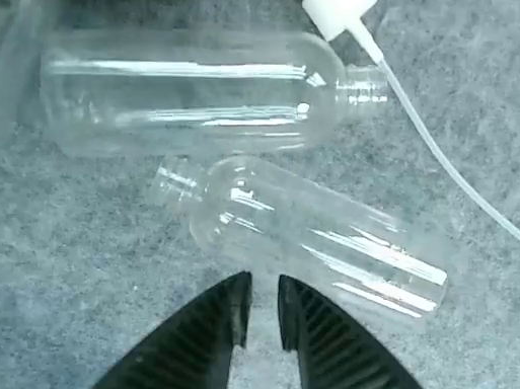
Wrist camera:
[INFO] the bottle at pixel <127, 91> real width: 0.05m
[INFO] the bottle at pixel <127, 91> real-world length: 0.14m
